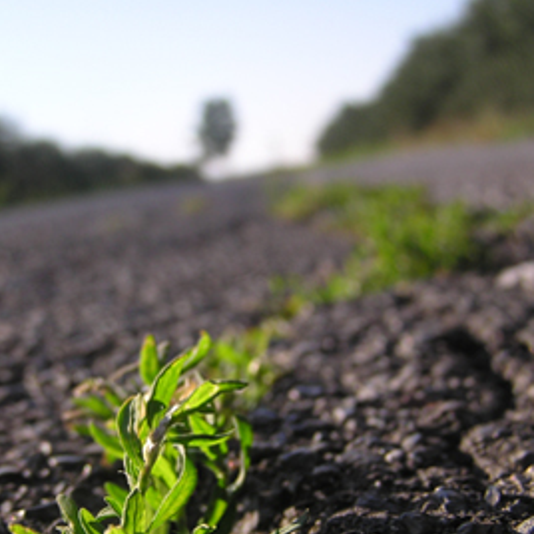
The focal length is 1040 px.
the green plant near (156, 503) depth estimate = 9.3 in
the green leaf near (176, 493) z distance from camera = 8.6 in
